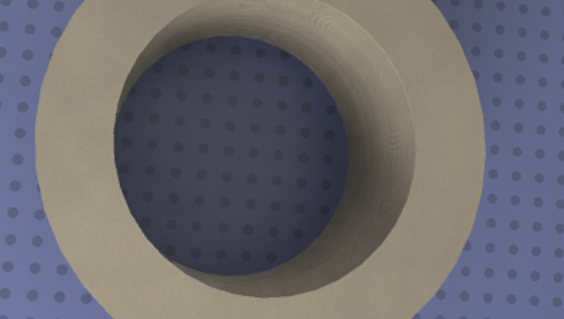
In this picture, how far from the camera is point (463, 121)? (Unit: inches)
7.1in
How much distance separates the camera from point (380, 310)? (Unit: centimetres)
17.2cm
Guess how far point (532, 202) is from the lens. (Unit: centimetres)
23.9cm
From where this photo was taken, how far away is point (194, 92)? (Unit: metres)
0.211m
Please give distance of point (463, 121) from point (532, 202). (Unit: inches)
2.9in
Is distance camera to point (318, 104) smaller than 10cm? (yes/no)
No
